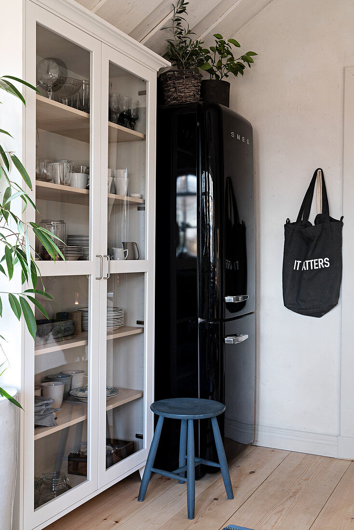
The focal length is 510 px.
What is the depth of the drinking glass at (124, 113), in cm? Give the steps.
Edges: (126, 96), (123, 126)
Real size ~ 14.3 cm
Size in pixels = sqrt((126 - 123)**2 + (126 - 96)**2) = 30 px
Depth = focal length * real size / size in pixels = 510 * 14.3 / 30 = 243.1 cm
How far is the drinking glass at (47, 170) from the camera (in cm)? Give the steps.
Edges: (47, 159), (47, 181)
Real size ~ 8.5 cm
Size in pixels = 181 - 159 = 22 px
Depth = focal length * real size / size in pixels = 510 * 8.5 / 22 = 197.0 cm
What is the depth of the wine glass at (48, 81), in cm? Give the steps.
Edges: (58, 66), (48, 97)
Real size ~ 12.6 cm
Size in pixels = sqrt((58 - 48)**2 + (97 - 66)**2) = 33 px
Depth = focal length * real size / size in pixels = 510 * 12.6 / 33 = 194.7 cm
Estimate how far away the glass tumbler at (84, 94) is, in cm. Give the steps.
Edges: (85, 79), (85, 112)
Real size ~ 13.3 cm
Size in pixels = 112 - 79 = 33 px
Depth = focal length * real size / size in pixels = 510 * 13.3 / 33 = 205.5 cm
